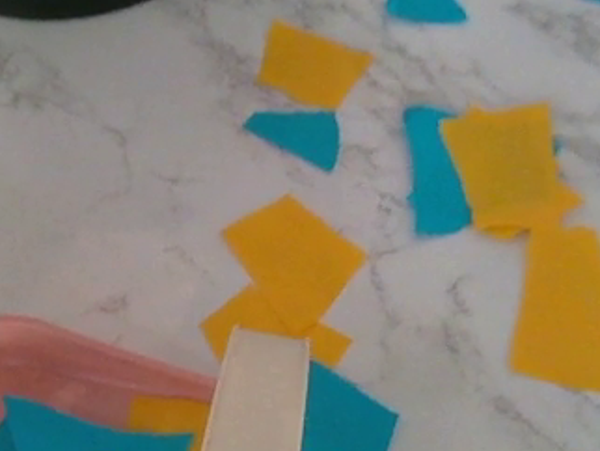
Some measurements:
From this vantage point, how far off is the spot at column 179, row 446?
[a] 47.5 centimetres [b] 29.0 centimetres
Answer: [b] 29.0 centimetres
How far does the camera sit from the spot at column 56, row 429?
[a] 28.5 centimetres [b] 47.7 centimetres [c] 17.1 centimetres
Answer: [a] 28.5 centimetres
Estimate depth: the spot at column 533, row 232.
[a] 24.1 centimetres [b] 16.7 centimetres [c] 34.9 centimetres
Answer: [c] 34.9 centimetres
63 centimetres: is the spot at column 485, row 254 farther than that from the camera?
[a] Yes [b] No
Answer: [b] No
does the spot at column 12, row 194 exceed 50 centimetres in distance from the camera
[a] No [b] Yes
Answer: [a] No
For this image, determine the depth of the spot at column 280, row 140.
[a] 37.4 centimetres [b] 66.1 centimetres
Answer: [a] 37.4 centimetres
